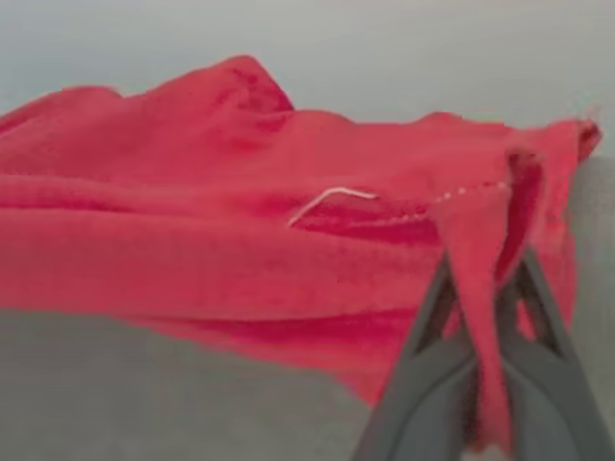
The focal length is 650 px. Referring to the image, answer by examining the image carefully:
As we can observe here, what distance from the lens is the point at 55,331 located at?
316 mm

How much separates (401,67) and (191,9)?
199mm

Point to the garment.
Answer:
(167, 196)

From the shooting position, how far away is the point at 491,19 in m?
0.463

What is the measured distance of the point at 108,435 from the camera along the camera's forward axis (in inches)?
10.67

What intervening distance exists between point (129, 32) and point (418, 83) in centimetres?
29.4

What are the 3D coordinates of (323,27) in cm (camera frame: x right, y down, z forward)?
(1.1, -17.1, 55.3)

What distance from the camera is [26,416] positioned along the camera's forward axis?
0.291 meters

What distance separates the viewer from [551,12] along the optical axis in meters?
0.434

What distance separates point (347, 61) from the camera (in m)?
0.574

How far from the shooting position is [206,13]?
60.6 centimetres

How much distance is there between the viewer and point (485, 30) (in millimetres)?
477

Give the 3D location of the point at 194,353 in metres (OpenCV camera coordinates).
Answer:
(-0.041, 0.047, 0.281)
